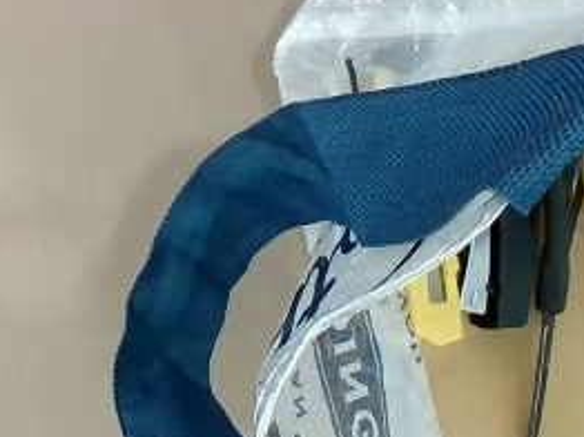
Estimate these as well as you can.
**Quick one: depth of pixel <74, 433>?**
14.0 in.

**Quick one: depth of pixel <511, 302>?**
14.2 in.

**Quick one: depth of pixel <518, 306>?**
14.2 in.

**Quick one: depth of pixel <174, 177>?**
14.5 in.

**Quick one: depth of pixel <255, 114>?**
14.8 in.

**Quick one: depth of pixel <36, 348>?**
13.9 in.

